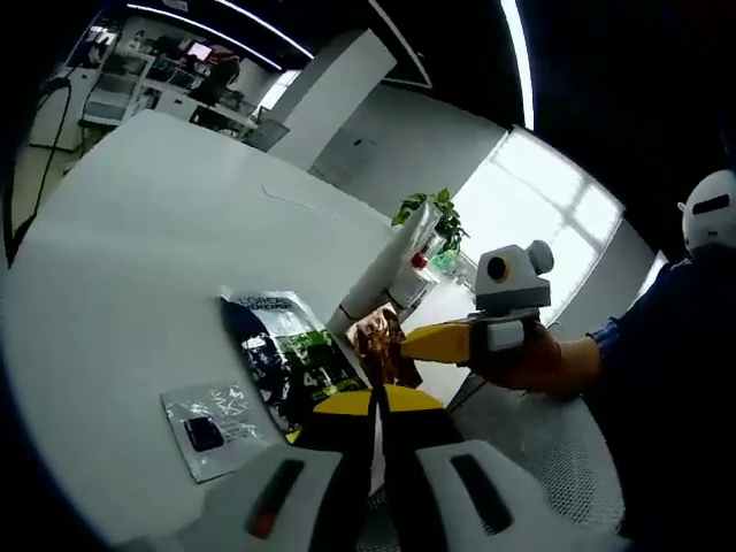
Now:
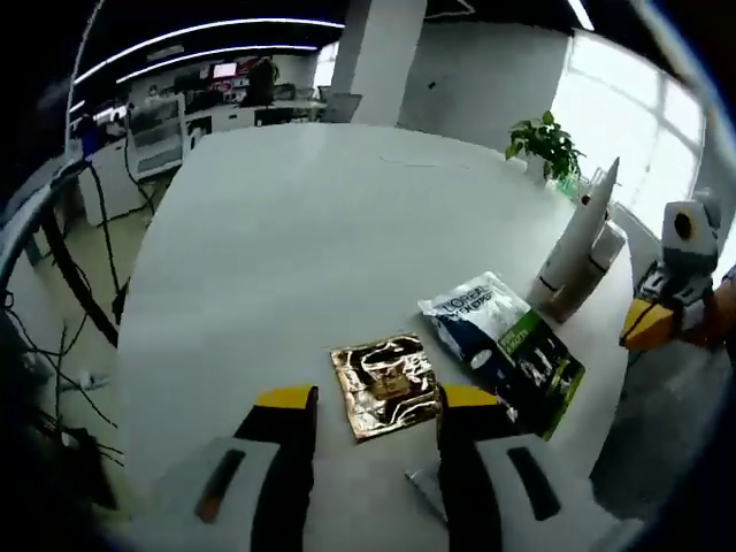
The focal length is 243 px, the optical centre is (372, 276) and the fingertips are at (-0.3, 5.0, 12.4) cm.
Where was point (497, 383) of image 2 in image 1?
[260, 365]
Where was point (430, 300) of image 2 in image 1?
[232, 291]
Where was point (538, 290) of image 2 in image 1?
[338, 317]
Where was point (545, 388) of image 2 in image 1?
[314, 390]
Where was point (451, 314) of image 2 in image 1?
[242, 305]
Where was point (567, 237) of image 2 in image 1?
[370, 269]
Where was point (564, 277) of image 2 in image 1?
[360, 307]
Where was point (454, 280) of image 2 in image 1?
[262, 287]
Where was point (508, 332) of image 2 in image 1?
[291, 336]
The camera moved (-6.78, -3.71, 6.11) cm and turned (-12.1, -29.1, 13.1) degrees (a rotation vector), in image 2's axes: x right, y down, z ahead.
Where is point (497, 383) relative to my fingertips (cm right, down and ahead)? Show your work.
Match in image 1: (260, 365)
Lens distortion: too large to triangulate
Depth by eye ≈ 14.6 cm
Right of the camera ≈ 9.0 cm
Down from the camera ≈ 7.7 cm
Offset = (right, down, depth) − fingertips = (9.0, 7.7, 14.6) − (-0.3, 5.0, 12.4) = (9.3, 2.7, 2.2) cm
Between the fingers? no
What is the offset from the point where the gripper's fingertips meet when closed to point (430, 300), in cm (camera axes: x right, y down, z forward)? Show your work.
Match in image 1: (232, 291)
Lens distortion: too large to triangulate
Depth by eye ≈ 20.2 cm
Right of the camera ≈ 5.0 cm
Down from the camera ≈ 2.1 cm
Offset = (right, down, depth) − fingertips = (5.0, 2.1, 20.2) − (-0.3, 5.0, 12.4) = (5.3, -2.9, 7.8) cm
Between the fingers? no
